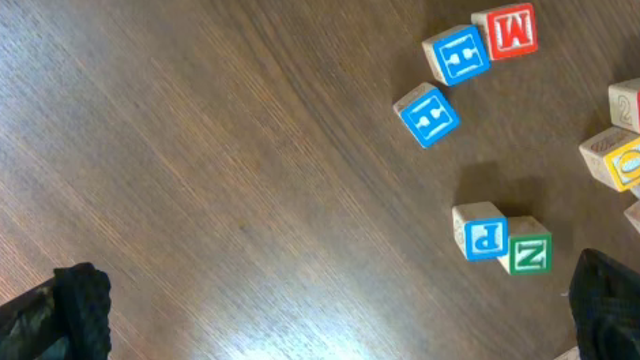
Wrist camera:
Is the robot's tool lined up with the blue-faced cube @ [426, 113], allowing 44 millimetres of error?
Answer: Nope
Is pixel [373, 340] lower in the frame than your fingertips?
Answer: Yep
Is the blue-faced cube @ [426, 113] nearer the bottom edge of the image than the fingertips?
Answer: Nope
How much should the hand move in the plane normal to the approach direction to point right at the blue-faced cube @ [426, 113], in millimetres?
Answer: Right: 66 millimetres and down: 46 millimetres
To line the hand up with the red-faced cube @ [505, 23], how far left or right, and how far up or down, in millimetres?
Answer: Right: 113 millimetres and up: 10 millimetres
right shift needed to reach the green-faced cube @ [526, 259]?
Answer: Yep
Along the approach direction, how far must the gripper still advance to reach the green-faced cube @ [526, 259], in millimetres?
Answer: 171 millimetres
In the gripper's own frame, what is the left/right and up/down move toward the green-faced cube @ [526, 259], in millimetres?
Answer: Right: 143 millimetres and down: 150 millimetres
